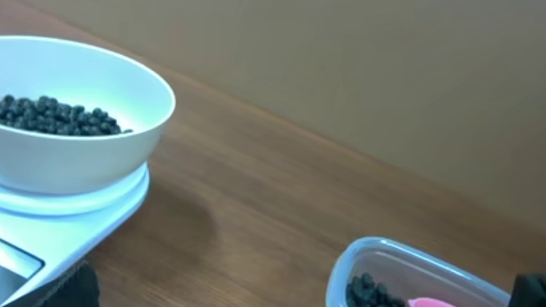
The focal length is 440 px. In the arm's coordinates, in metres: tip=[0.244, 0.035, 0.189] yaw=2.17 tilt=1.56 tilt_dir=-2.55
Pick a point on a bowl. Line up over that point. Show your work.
Bowl: pixel (30, 67)
Spot straight below the gripper: below the picture
Error right in the picture ≈ -0.222 m
Error up in the picture ≈ 0.297 m
Picture right, in the arm's axes = (cos(yaw), sin(yaw)) = (cos(2.17), sin(2.17)) = (-0.564, 0.826)
Picture up, in the arm's axes = (-sin(yaw), cos(yaw)) = (-0.826, -0.564)
Move = error right × picture right + error up × picture up = -0.222 × (-0.564, 0.826) + 0.297 × (-0.826, -0.564) = (-0.120, -0.351) m
New position = tip + move = (0.244, 0.035) + (-0.120, -0.351) = (0.124, -0.316) m
Distance to move = √((-0.120)² + (-0.351)²) = 0.371 m
Lined up before moving (within 0.02 m)? 0.371 ≥ 0.02, so no
